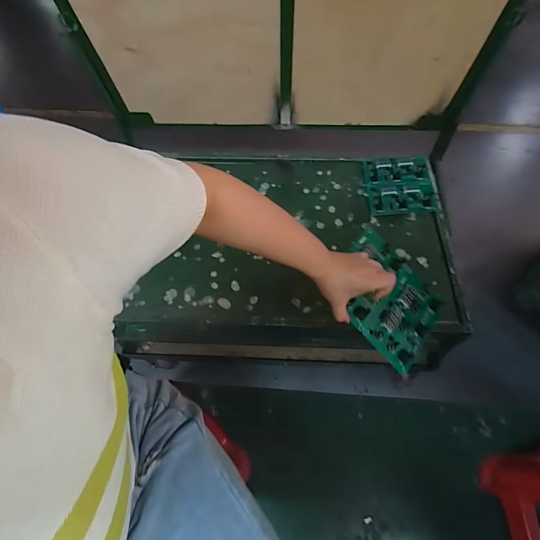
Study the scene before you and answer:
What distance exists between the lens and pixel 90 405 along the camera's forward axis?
0.640 ft

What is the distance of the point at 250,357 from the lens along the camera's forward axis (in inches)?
37.51

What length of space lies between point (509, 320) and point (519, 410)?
11.65 inches

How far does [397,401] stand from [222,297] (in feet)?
1.993

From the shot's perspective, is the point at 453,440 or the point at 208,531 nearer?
the point at 208,531

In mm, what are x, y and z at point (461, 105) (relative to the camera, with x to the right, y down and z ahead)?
(467, -400, 844)

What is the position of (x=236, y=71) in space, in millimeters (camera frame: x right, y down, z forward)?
(-74, -441, 770)

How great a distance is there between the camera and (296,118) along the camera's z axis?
89.4 cm

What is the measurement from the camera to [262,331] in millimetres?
862

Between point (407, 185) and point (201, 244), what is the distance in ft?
1.895

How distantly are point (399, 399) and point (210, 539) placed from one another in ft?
2.589

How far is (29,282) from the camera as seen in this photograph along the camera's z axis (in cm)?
15.7

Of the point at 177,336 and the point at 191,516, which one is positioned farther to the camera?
the point at 177,336

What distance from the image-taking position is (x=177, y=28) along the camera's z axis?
26.85 inches

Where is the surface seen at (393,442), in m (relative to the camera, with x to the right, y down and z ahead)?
(0.345, 0.482, 0.964)

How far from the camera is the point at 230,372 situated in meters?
1.054

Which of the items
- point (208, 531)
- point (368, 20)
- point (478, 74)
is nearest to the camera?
point (208, 531)

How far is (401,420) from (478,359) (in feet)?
1.083

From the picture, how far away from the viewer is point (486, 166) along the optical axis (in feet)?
5.088

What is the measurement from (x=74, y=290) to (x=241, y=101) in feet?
2.592

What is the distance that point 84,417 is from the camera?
0.190 metres

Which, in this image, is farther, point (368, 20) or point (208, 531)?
point (368, 20)

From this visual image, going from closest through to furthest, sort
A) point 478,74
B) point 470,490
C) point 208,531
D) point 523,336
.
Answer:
point 208,531
point 478,74
point 470,490
point 523,336
